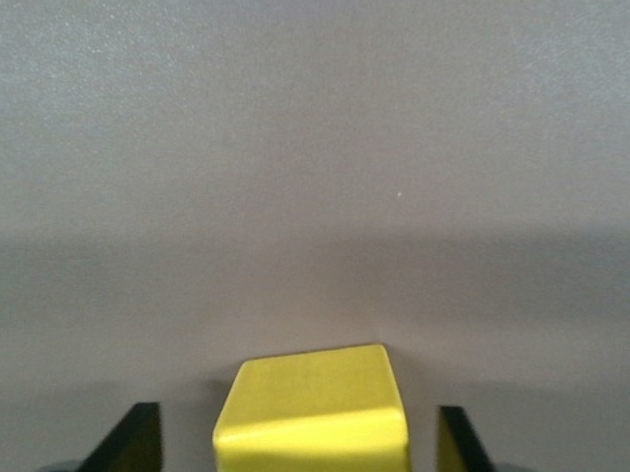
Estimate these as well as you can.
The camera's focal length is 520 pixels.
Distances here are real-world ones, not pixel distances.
The point at column 593, row 116 lies at a distance from the point at column 311, row 71 of about 0.093 m.
The camera is separated from the point at column 244, row 278 by 0.175 m.
The depth of the point at column 482, row 411 is 0.180 m.
